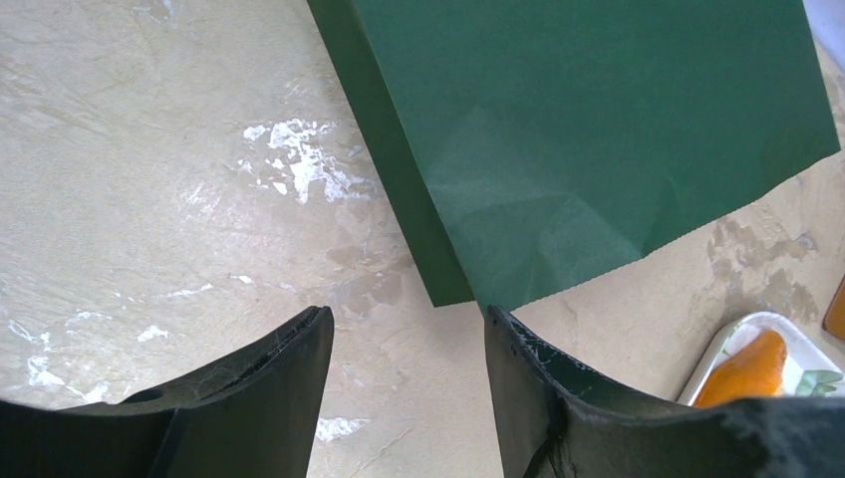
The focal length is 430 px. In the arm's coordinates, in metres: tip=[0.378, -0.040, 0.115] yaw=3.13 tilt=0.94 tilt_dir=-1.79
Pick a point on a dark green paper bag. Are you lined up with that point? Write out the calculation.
Dark green paper bag: at (579, 123)
Going straight down, the gripper lands at: (365, 295)
Error right in the image ≈ 0.078 m
Error up in the image ≈ 0.079 m
Image right, in the arm's axes = (cos(yaw), sin(yaw)) = (cos(3.13), sin(3.13)) = (-1.000, 0.012)
Image up, in the arm's axes = (-sin(yaw), cos(yaw)) = (-0.012, -1.000)
Move = error right × image right + error up × image up = 0.078 × (-1.000, 0.012) + 0.079 × (-0.012, -1.000) = (-0.079, -0.078) m
Goal = tip + move = (0.378, -0.040) + (-0.079, -0.078) = (0.299, -0.118) m
Length of the move = √((-0.079)² + (-0.078)²) = 0.111 m
Lined up (within 0.02 m)? 0.111 ≥ 0.02, so no
